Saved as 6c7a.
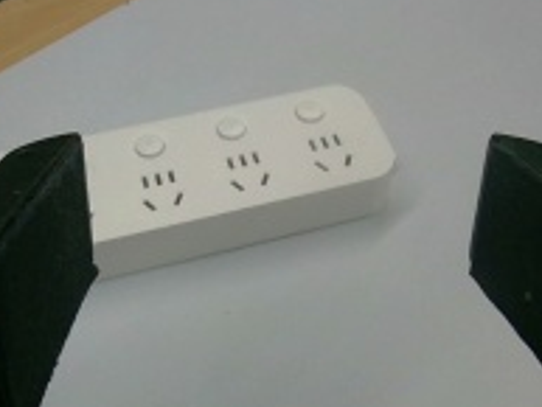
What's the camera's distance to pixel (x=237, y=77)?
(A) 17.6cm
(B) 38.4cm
B
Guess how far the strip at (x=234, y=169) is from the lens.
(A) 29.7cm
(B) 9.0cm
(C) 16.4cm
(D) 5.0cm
A
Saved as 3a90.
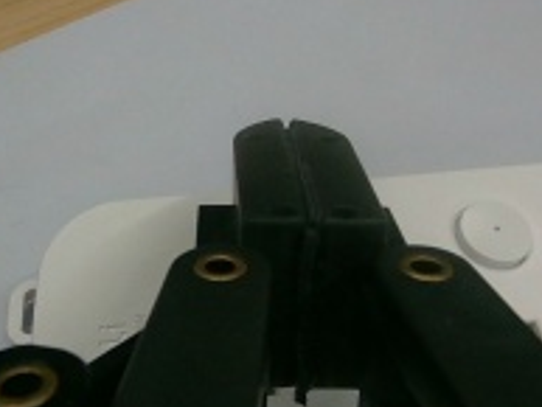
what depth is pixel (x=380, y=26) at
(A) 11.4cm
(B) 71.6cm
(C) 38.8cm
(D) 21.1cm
D
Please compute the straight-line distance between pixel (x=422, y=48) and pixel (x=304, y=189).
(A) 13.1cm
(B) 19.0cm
A
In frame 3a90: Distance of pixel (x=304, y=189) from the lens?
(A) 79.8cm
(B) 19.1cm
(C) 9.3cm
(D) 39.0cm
C
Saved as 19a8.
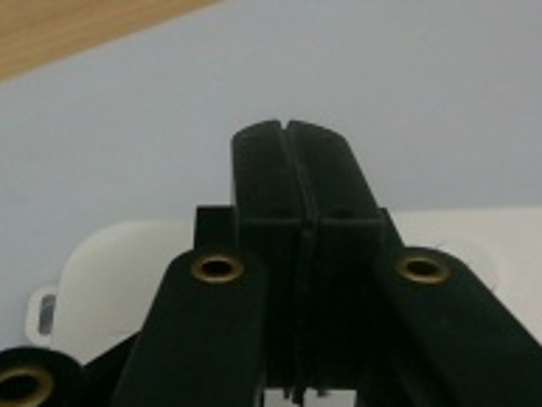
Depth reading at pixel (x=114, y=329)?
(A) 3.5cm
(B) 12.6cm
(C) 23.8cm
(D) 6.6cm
B
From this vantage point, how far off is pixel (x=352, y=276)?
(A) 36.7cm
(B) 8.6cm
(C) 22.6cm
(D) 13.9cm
B
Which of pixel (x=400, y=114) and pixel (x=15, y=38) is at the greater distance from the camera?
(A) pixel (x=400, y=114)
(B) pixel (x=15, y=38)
B
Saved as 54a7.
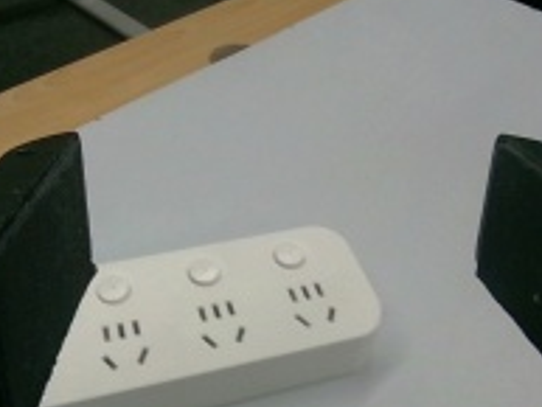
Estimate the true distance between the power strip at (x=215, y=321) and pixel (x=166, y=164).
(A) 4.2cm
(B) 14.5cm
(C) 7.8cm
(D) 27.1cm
B
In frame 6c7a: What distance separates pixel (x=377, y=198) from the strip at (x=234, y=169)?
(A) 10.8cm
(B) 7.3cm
B
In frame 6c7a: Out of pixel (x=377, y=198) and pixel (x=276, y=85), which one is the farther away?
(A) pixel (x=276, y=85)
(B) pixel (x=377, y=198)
A
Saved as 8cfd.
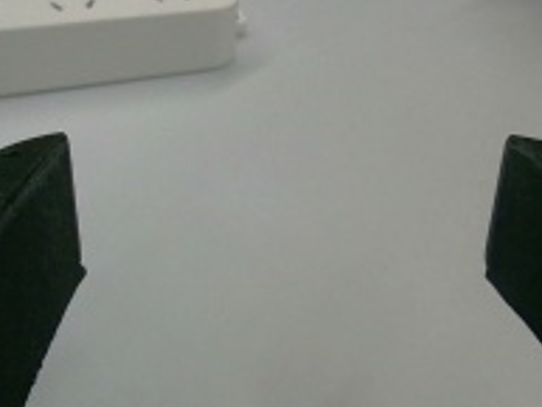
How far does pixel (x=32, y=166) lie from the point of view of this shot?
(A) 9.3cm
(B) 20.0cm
A
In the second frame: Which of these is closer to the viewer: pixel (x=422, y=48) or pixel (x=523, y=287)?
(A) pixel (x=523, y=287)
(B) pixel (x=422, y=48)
A
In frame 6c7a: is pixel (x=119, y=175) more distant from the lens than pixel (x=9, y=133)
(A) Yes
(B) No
B
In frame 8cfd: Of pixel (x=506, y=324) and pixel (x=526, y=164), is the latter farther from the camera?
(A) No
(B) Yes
A
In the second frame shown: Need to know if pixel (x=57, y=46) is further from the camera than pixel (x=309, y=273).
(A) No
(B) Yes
B
